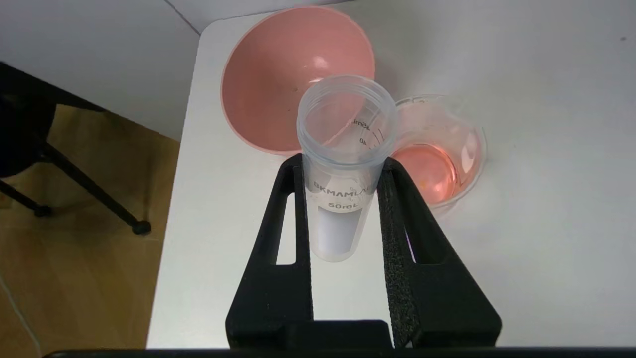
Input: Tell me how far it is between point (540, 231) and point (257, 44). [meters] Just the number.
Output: 0.320
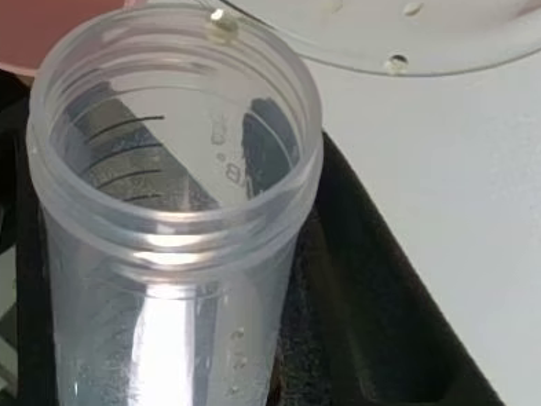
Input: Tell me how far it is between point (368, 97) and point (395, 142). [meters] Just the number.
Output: 0.020
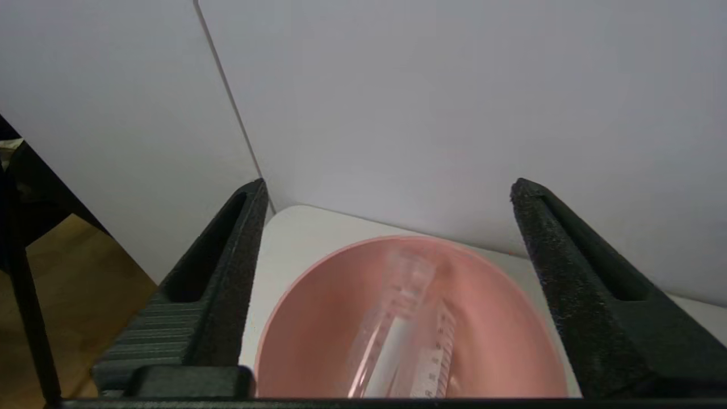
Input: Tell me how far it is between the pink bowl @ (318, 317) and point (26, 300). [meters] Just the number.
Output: 0.975
